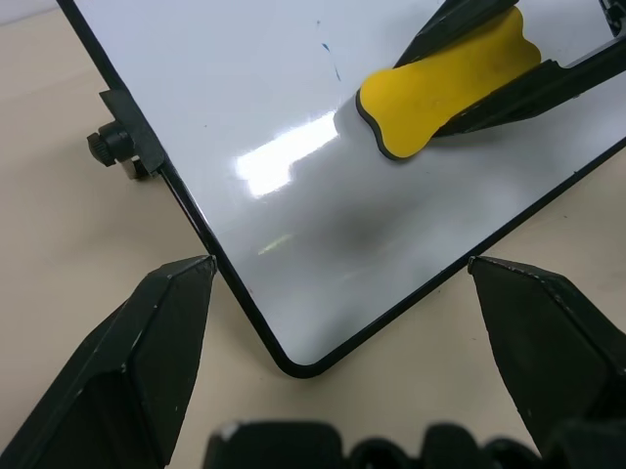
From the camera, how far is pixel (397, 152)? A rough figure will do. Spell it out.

fifteen centimetres

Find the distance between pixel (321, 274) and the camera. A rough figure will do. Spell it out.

fifteen centimetres

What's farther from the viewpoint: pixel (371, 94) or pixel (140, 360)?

pixel (371, 94)

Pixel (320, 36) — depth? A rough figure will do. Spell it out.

sixteen centimetres

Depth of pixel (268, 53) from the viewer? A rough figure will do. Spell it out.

sixteen centimetres

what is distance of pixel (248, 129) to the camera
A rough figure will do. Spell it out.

fifteen centimetres

